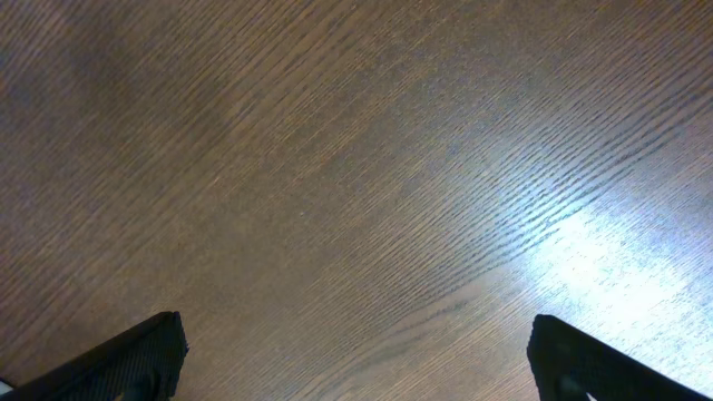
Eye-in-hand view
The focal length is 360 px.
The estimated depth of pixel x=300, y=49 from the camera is 19 cm.
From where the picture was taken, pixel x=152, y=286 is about 22 cm away.
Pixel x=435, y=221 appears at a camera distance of 23 cm.
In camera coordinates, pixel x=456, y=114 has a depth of 21 cm.
